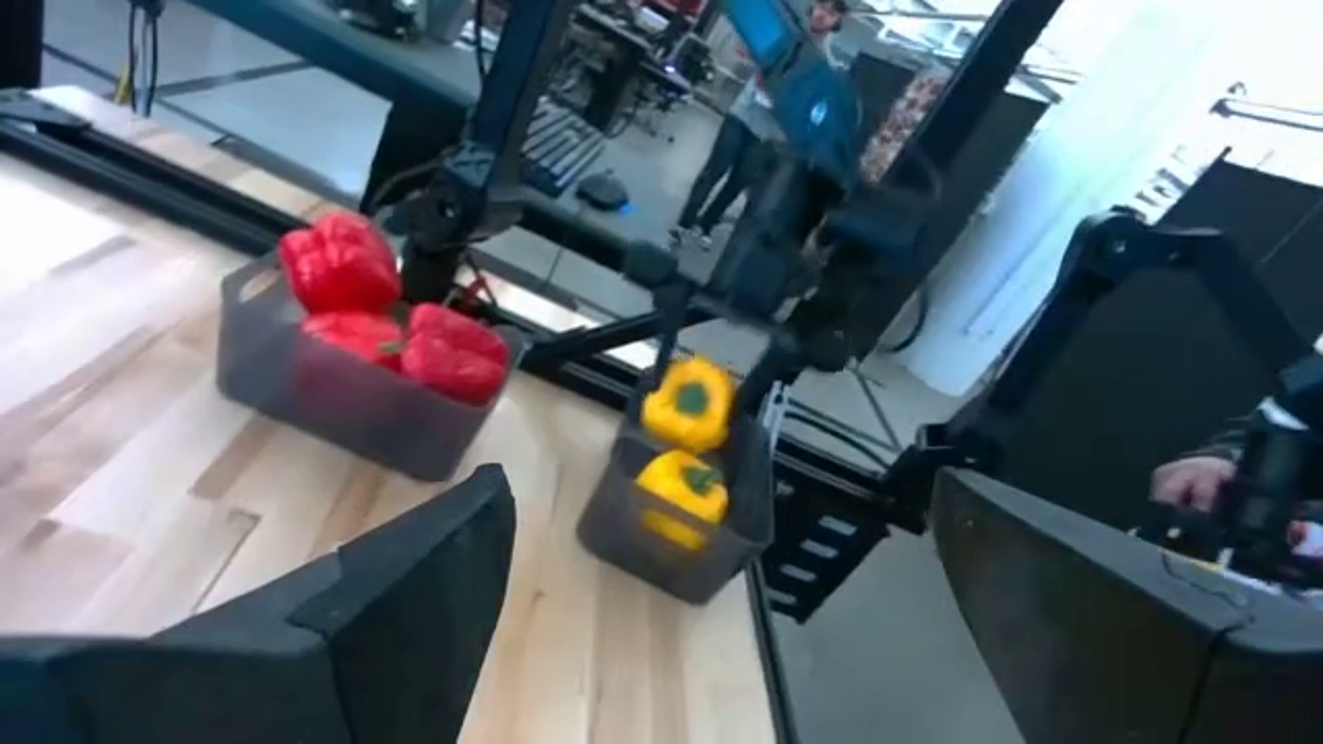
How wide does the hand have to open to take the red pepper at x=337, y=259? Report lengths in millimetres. 73
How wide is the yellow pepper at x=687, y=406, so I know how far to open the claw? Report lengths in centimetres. 6.3
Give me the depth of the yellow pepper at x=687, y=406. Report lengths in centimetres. 55.9
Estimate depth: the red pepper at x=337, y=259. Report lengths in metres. 0.480
